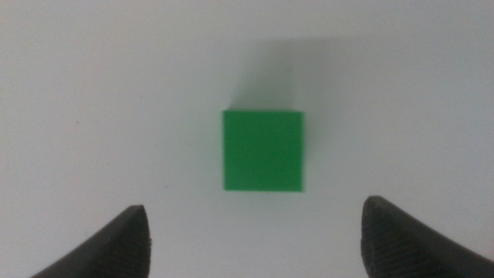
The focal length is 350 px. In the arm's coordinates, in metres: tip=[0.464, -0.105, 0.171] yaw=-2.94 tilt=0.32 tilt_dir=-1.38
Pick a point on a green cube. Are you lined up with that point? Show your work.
Green cube: at (263, 132)
Where the gripper would land: (256, 179)
Offset right in the picture ≈ 0.006 m
Offset up in the picture ≈ 0.027 m
Picture right, in the arm's axes = (cos(yaw), sin(yaw)) = (cos(-2.94), sin(-2.94)) = (-0.980, -0.200)
Picture up, in the arm's axes = (-sin(yaw), cos(yaw)) = (0.200, -0.980)
Move = offset right · picture right + offset up · picture up = 0.006 · (-0.980, -0.200) + 0.027 · (0.200, -0.980) = (0.000, -0.028) m
Goal = tip + move = (0.464, -0.105) + (0.000, -0.028) = (0.464, -0.133) m
Distance to move = √(0.000² + (-0.028)²) = 0.028 m
Lined up (within 0.02 m)? 0.028 ≥ 0.02, so no
